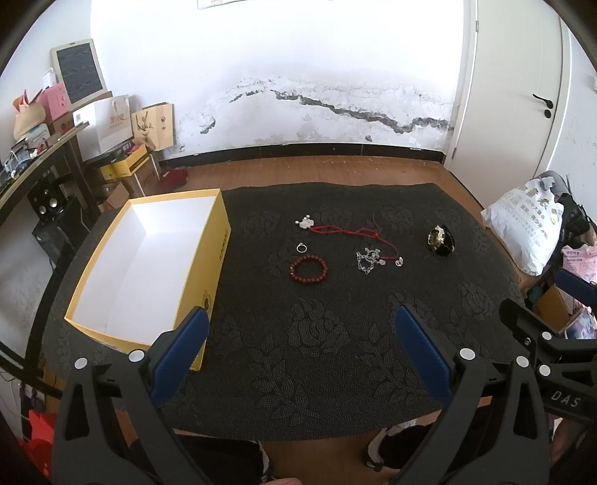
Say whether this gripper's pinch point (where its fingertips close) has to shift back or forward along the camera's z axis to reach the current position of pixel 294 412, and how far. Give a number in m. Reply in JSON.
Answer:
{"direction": "forward", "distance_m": 0.116}

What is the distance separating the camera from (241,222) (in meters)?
0.508

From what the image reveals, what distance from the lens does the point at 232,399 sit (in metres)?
0.256

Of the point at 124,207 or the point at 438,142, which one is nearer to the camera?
the point at 124,207

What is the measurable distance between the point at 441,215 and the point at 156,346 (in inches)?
25.32

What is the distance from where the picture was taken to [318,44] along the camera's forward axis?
109.6 cm

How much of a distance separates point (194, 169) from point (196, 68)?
2.642 ft

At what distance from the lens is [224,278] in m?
0.402

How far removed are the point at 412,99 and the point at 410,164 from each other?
21.96 inches

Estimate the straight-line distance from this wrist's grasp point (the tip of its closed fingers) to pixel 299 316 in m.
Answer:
0.237

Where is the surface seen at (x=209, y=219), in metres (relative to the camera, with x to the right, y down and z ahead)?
(-0.147, -0.036, 0.354)

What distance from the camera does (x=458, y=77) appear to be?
116.2 cm

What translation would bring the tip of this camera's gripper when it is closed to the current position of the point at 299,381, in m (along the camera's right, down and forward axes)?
(-0.001, 0.162, 0.149)

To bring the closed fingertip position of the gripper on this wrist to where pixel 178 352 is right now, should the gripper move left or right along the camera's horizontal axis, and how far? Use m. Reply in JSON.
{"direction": "left", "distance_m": 0.048}

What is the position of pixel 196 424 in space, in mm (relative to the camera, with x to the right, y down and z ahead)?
(-147, 259, 222)

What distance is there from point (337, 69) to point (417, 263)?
147.1cm

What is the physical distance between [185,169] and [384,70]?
5.403 feet

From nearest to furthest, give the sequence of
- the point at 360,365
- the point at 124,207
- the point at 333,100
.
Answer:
the point at 360,365
the point at 124,207
the point at 333,100

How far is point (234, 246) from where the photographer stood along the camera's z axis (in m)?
0.457

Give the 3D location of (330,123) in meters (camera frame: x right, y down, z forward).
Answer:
(0.228, -0.878, 1.528)

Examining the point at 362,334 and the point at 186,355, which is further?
the point at 362,334

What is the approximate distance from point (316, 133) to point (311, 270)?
4.772 feet

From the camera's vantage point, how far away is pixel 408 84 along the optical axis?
1285 mm

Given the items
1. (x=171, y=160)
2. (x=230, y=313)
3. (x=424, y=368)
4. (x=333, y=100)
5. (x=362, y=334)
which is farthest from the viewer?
(x=171, y=160)

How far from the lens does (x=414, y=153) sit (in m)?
1.696

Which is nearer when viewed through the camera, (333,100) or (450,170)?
(333,100)

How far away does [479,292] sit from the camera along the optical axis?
36.2 cm
